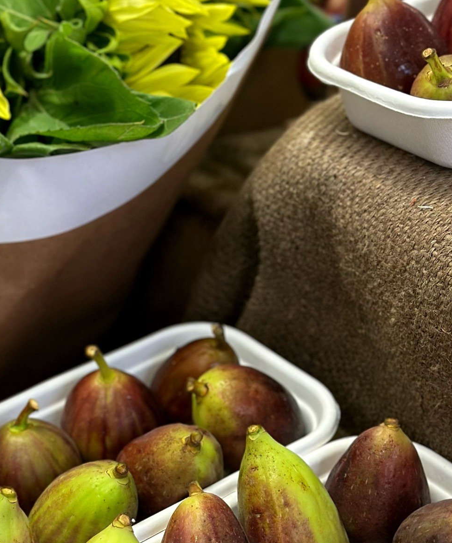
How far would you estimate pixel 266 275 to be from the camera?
26.1 inches

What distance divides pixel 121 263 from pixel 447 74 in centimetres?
28

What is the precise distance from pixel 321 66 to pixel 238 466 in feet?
0.75

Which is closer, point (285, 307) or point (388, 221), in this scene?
point (388, 221)

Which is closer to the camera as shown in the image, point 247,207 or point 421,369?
point 421,369

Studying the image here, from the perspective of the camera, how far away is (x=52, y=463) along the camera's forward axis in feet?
1.74

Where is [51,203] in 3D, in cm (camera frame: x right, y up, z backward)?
(-11, 4, -60)

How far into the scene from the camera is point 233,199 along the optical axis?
2.59ft

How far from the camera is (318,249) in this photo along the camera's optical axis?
607mm

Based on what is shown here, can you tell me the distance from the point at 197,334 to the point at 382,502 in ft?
0.72

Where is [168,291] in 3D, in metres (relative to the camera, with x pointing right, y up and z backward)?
(-0.05, -0.02, -0.84)

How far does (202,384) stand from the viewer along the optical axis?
549 millimetres

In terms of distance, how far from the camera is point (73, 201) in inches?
23.9

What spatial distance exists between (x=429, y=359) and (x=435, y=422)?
1.6 inches

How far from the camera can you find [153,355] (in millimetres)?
666

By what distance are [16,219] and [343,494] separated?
259mm

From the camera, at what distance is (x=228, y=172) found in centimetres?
84

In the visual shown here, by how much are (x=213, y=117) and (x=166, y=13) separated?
0.28 feet

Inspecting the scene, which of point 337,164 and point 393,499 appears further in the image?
point 337,164

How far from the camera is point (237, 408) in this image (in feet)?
1.79

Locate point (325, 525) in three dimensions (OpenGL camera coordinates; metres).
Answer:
(0.05, -0.12, -0.46)
